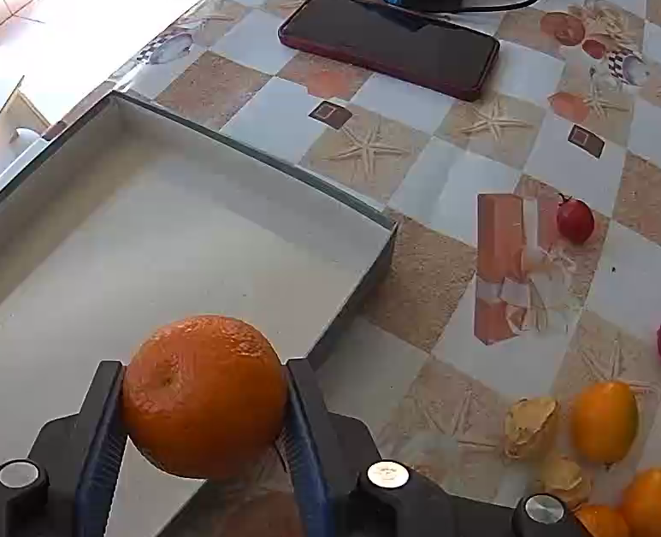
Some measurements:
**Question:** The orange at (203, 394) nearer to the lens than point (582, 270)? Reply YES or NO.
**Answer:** YES.

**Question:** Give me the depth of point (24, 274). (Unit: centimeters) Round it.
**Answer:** 27cm.

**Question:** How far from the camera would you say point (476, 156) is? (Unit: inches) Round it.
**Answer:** 12in.

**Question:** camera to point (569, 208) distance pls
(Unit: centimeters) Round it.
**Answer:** 27cm.

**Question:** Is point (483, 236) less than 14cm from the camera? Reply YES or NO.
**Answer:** NO.

